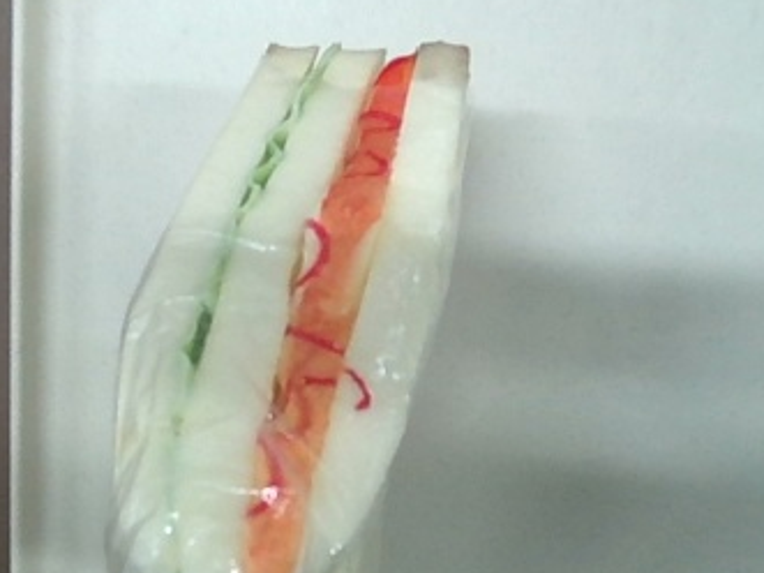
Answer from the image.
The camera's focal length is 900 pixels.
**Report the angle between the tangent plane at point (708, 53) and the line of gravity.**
89 deg

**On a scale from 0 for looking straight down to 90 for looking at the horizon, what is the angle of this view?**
11 deg

